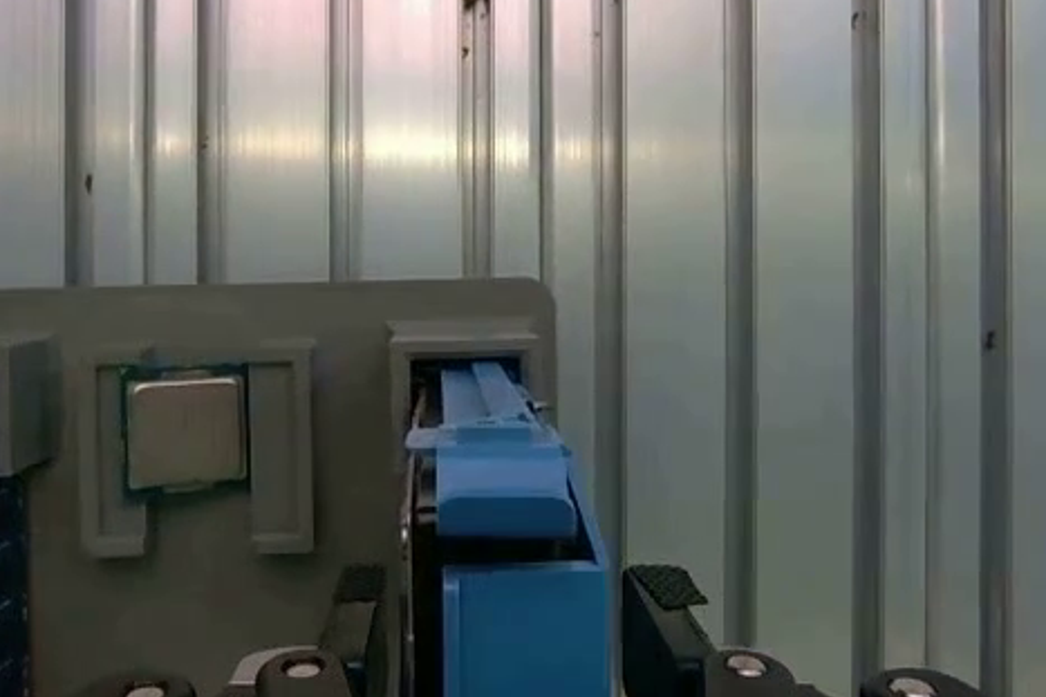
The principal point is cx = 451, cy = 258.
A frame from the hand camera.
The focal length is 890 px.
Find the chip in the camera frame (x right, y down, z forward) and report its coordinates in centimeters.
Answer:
(-7.4, 4.8, 24.9)
